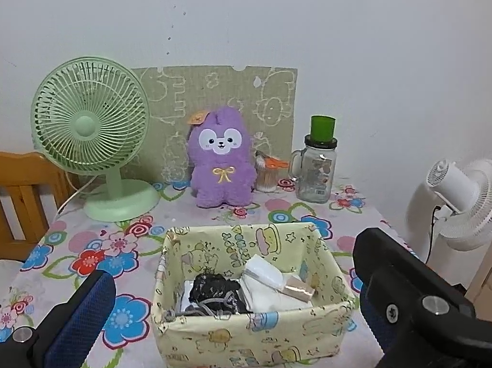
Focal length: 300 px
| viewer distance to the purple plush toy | 0.610 m |
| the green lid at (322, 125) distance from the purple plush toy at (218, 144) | 0.220 m |
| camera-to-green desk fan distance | 0.423 m |
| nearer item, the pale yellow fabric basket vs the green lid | The pale yellow fabric basket |
